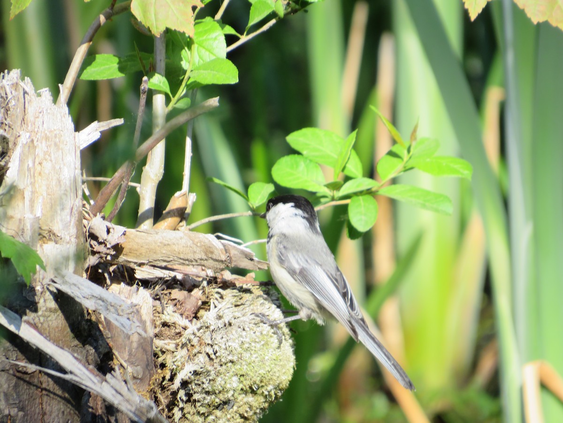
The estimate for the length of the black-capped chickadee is 5.6 inches.
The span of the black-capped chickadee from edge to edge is 2.0 inches.
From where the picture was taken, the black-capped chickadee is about 19.1 inches away.
